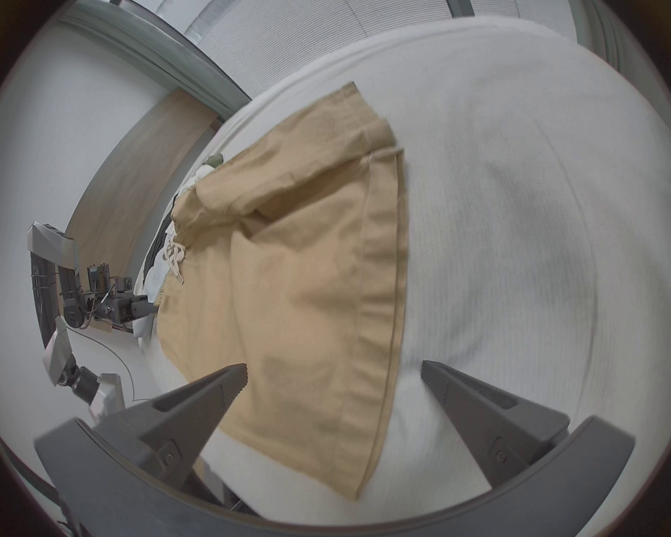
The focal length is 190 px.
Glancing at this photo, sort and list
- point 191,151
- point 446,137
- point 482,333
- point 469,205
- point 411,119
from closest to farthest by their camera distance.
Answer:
1. point 482,333
2. point 469,205
3. point 446,137
4. point 411,119
5. point 191,151

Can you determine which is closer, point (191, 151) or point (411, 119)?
point (411, 119)

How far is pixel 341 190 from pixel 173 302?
1.131 feet

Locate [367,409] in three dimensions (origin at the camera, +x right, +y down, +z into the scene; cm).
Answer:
(1.7, 7.3, 8.1)

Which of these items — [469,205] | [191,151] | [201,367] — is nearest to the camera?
[469,205]

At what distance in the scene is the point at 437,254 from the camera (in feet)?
0.304

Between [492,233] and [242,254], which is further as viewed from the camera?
[242,254]

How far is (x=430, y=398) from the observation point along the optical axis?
7.1cm

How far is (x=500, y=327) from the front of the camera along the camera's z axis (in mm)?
66

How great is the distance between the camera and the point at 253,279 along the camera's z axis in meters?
0.141

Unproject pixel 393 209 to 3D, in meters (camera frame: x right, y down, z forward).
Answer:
(0.036, -0.037, 0.110)

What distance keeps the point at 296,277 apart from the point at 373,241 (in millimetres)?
61

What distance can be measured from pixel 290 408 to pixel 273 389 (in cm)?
1.5

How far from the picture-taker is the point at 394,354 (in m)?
0.087

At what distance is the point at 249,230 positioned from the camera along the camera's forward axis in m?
0.176

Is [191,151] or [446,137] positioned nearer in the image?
[446,137]

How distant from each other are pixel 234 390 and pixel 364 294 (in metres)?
0.084

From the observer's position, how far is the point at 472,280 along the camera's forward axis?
0.079 m

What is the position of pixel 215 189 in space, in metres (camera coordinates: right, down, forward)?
(-0.138, -0.091, 0.184)

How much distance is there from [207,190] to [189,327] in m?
0.192

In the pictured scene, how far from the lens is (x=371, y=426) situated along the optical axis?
0.253 feet

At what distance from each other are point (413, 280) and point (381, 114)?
18.2cm

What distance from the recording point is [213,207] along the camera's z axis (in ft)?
0.575
